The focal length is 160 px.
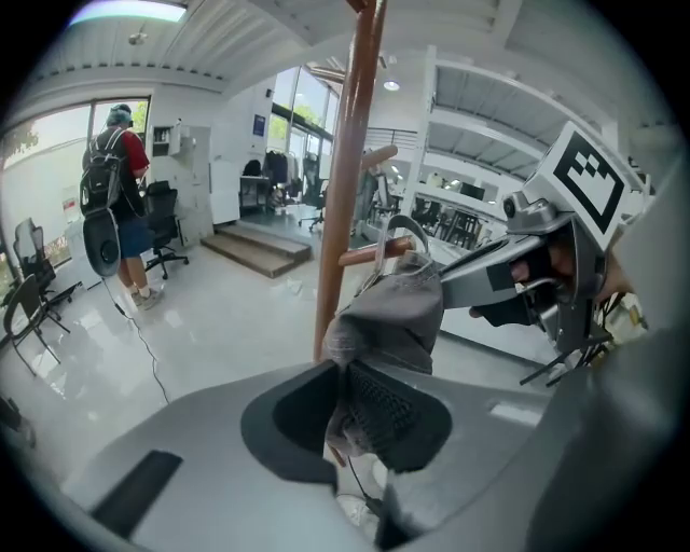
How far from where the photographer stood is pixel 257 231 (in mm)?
2284

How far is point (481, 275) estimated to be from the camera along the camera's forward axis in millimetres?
107

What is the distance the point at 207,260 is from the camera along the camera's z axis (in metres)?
1.693

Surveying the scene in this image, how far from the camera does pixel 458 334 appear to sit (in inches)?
42.19

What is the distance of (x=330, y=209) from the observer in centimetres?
16.0

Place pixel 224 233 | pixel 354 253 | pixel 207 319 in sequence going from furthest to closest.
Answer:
pixel 224 233
pixel 207 319
pixel 354 253

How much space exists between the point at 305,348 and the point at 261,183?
3.422 metres

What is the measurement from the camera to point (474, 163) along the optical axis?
3.220ft

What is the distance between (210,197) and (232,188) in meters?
0.428

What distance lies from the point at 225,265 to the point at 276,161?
2.830 metres

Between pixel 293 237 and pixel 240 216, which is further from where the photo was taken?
pixel 240 216

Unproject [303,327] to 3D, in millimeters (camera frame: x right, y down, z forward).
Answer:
(-277, 357, 1121)

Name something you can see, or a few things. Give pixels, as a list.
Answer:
- peg (367, 254)
- backpack (113, 184)

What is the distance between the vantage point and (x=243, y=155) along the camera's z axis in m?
2.308

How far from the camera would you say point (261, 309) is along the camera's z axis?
3.909 ft

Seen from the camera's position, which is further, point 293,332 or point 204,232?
point 204,232

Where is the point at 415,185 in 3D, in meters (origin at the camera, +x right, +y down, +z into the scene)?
(0.423, -0.529, 0.817)

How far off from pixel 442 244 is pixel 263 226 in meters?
2.375
